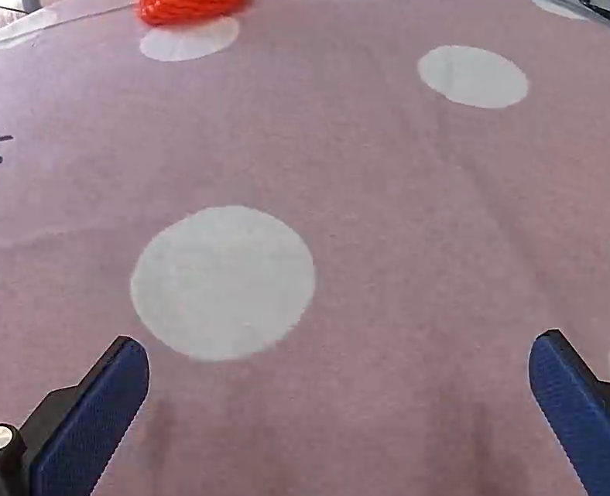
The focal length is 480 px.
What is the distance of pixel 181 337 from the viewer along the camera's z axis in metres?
0.16

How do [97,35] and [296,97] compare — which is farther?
[97,35]

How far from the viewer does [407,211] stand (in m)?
0.19

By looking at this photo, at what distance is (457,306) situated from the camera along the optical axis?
165 millimetres

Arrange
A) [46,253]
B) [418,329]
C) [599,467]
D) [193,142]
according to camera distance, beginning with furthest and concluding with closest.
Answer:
[193,142] → [46,253] → [418,329] → [599,467]

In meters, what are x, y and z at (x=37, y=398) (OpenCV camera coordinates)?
(-0.097, 0.056, 0.147)

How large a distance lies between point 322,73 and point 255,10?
0.10 m

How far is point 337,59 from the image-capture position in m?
0.27

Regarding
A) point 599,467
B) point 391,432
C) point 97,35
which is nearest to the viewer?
point 599,467

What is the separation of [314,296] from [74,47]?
26.9 centimetres

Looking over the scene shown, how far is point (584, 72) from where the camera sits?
10.21 inches

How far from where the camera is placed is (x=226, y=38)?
0.948ft

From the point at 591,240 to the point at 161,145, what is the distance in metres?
0.21

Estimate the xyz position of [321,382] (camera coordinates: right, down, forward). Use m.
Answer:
(0.005, 0.044, 0.151)

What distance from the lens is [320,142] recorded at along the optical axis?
0.22 m

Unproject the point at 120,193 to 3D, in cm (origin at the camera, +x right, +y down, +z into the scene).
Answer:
(-8.5, -2.3, 20.6)

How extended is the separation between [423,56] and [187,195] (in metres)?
0.17

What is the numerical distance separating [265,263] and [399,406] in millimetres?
73

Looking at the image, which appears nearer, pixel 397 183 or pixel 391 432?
pixel 391 432

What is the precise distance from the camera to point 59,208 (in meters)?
0.20

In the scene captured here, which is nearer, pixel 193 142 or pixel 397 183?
pixel 397 183

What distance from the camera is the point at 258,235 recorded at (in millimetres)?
189
